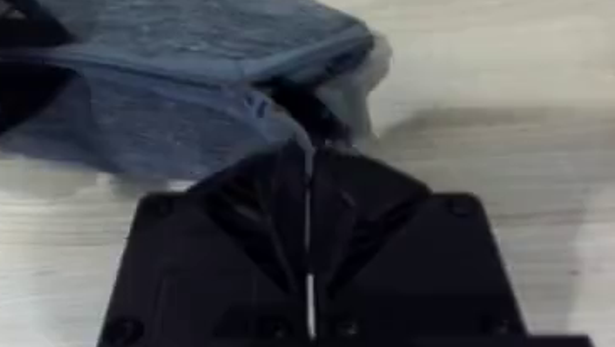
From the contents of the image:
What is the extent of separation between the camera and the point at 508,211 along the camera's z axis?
27.9cm

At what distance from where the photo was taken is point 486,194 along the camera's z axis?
11.05 inches

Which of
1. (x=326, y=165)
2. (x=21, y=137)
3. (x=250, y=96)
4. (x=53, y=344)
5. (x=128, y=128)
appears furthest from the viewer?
(x=53, y=344)

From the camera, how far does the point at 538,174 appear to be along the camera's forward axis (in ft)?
0.909

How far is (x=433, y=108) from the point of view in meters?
0.285

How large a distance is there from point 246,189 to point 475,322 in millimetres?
67

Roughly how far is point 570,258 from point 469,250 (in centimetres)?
15.9

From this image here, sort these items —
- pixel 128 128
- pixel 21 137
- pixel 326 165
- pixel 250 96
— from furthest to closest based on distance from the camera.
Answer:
pixel 21 137 > pixel 128 128 > pixel 250 96 > pixel 326 165

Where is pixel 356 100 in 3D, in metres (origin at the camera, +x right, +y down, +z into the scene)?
(0.022, -0.033, 0.278)

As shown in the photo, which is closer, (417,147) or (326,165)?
(326,165)

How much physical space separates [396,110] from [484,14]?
0.198 ft

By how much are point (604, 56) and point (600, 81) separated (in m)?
0.012

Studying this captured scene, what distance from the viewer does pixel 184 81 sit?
227 millimetres

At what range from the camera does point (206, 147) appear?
9.48 inches

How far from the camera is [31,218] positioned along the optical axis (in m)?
0.315

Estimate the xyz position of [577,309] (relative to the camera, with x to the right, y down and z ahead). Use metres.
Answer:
(0.117, 0.058, 0.274)

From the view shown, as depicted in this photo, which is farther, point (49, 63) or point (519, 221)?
point (519, 221)

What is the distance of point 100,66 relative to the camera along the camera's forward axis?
8.90 inches

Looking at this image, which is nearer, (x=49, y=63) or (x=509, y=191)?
(x=49, y=63)

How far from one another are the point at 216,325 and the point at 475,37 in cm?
21.0

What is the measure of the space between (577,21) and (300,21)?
0.132 meters

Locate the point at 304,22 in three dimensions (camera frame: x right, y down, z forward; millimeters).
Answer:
(-1, -59, 235)

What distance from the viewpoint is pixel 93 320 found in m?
0.308
